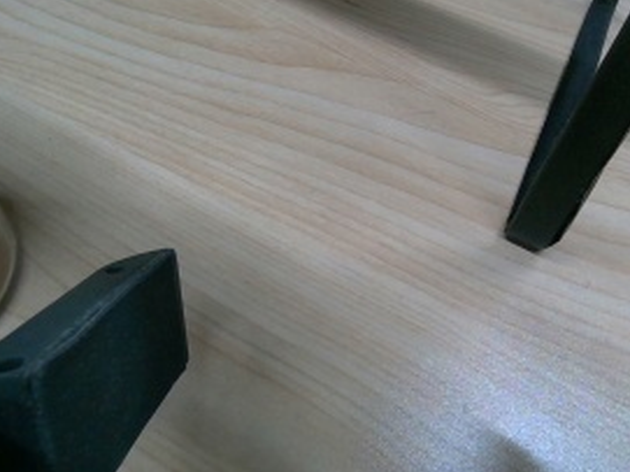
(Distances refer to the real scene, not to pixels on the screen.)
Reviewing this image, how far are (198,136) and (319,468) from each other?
0.105 metres

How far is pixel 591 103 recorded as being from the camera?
0.102 metres

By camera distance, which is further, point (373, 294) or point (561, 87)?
point (561, 87)

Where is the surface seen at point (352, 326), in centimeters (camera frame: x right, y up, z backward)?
(0.9, -2.2, -12.5)

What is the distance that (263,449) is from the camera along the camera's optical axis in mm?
106

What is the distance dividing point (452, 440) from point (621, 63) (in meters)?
0.087

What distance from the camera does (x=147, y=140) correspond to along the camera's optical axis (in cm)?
15.9

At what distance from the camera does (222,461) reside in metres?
0.104

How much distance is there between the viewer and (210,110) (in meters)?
0.170

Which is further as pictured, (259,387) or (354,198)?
(354,198)

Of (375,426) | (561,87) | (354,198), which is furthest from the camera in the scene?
(561,87)

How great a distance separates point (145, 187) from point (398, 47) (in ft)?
0.390

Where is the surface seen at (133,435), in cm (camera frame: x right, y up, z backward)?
(-2.7, -3.0, -7.9)

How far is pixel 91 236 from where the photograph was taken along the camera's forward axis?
5.37 inches

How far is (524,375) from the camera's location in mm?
119

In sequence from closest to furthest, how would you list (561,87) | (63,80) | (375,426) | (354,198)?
(375,426) < (354,198) < (63,80) < (561,87)

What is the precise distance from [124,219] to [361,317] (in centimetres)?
6.8

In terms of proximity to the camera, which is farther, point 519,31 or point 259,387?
point 519,31

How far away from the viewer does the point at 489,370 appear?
0.119 m

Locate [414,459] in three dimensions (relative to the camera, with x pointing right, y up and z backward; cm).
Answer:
(2.1, -4.7, -10.6)

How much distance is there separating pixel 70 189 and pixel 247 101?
62mm

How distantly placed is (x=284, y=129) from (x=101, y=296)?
0.104 m

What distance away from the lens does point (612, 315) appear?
0.131 metres
